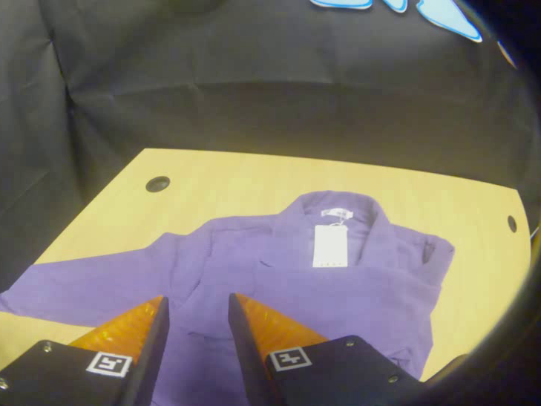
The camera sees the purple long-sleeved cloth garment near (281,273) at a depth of 29 cm.
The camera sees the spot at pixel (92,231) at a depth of 34 cm.
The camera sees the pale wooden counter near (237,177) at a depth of 48 cm.
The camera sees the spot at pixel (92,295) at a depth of 24 cm.
